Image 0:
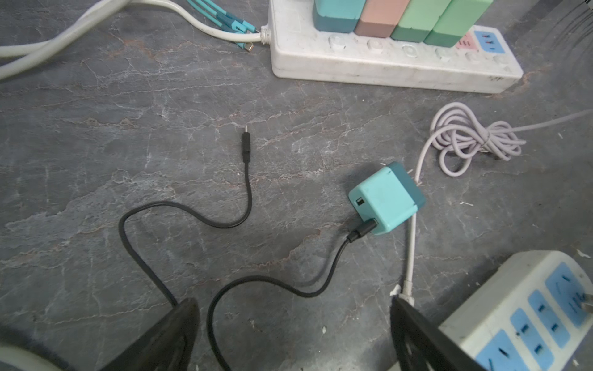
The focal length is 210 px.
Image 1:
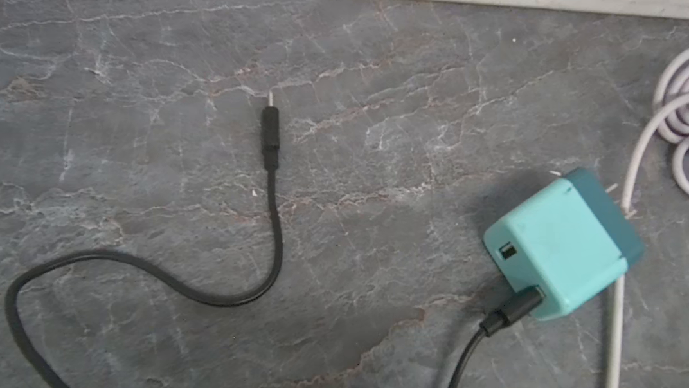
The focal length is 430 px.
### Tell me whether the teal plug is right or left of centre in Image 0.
right

